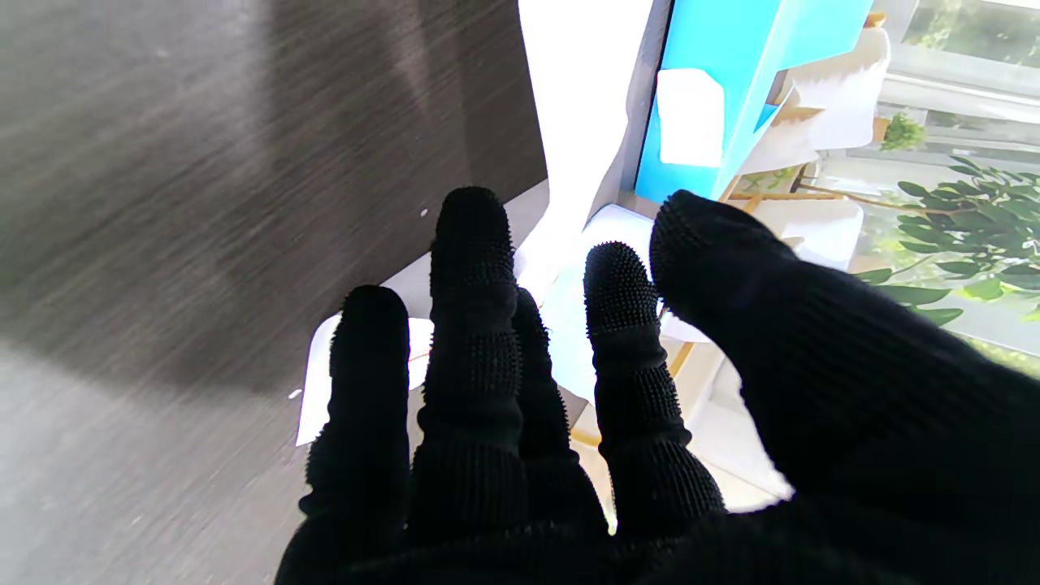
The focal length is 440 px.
The white label has a width of 0.041 m.
The physical length of the white label comes to roughly 0.060 m.
The estimated depth of the white label from the camera is 0.281 m.
